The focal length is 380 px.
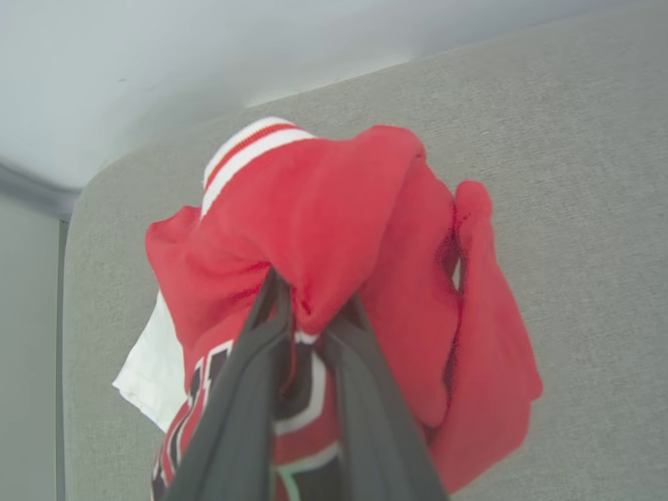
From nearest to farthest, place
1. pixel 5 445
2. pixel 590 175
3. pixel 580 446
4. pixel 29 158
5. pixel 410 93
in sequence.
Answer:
pixel 580 446 → pixel 590 175 → pixel 410 93 → pixel 5 445 → pixel 29 158

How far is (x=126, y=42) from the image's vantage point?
16.75 inches

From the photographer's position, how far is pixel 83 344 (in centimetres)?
31.2

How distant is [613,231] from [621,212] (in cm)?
1.7

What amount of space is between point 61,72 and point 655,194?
2.053 feet

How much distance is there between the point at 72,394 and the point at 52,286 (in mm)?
413

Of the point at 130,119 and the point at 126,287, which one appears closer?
the point at 126,287

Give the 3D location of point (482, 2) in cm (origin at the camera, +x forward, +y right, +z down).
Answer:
(47.7, 19.2, -32.2)

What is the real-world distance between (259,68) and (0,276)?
0.491 metres

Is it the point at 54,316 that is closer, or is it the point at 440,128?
the point at 440,128

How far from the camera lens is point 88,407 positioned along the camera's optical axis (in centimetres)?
29.4

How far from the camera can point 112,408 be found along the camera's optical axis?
0.288 meters

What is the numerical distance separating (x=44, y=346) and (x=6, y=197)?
0.816ft

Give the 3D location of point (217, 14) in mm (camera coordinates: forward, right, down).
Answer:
(420, -134, -274)

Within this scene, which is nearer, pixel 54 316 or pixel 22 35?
pixel 22 35

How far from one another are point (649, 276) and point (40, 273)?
0.788 m

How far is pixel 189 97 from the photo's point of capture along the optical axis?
0.530 metres

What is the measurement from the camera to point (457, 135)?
31.0 cm

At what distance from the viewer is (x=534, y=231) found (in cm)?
27.3

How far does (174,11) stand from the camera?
15.89 inches

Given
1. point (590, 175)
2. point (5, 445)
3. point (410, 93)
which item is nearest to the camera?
point (590, 175)

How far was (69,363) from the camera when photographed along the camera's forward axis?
0.311 m

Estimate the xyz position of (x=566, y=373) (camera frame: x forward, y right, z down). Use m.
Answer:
(0.242, 0.149, 0.079)
